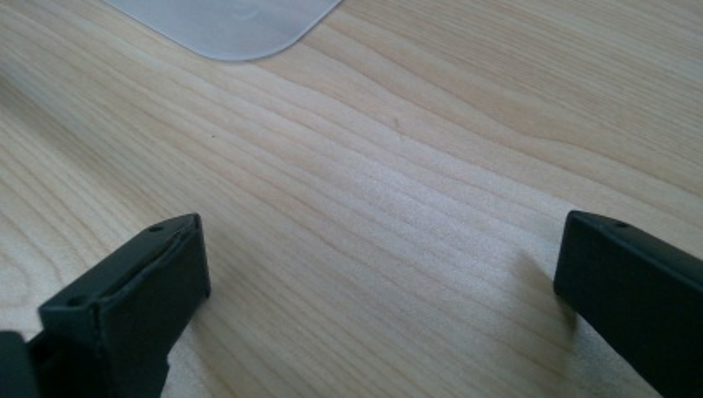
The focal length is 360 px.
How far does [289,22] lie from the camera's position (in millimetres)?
144

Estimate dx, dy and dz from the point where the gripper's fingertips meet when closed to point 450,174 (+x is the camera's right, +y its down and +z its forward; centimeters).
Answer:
(2.2, -1.4, 0.0)

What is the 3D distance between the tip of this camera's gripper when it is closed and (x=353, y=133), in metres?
0.030

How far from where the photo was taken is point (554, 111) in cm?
12.4

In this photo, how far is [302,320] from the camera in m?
0.093

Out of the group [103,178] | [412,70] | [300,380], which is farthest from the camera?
[412,70]

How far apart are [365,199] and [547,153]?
0.203ft

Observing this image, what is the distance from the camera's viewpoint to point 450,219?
106 millimetres

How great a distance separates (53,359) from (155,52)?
12.2 centimetres

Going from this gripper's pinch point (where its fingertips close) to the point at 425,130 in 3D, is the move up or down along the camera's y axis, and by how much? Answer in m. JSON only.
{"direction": "up", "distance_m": 0.029}

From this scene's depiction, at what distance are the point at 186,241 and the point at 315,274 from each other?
0.037m

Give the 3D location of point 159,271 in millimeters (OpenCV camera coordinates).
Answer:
(-33, 13, 63)

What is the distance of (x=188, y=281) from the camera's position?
74 millimetres

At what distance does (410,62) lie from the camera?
0.135m

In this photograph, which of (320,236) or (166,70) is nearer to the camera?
(320,236)

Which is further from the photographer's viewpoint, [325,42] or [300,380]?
[325,42]

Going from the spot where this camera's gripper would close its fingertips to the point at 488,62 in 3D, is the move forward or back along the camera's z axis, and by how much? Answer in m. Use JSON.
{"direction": "forward", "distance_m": 0.022}

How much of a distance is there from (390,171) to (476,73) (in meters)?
0.054

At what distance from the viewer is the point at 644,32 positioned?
0.142 metres

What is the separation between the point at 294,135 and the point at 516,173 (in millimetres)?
72

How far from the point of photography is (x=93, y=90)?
12.8 cm

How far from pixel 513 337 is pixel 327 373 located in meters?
0.048

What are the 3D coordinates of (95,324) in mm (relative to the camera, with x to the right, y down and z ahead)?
(-35, 17, 49)

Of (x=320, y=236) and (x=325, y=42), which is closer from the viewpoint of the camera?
(x=320, y=236)

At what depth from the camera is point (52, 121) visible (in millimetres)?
122

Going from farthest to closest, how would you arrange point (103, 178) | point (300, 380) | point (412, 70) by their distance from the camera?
point (412, 70) > point (103, 178) > point (300, 380)

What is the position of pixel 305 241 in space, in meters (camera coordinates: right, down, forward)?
(-0.013, 0.012, 0.103)
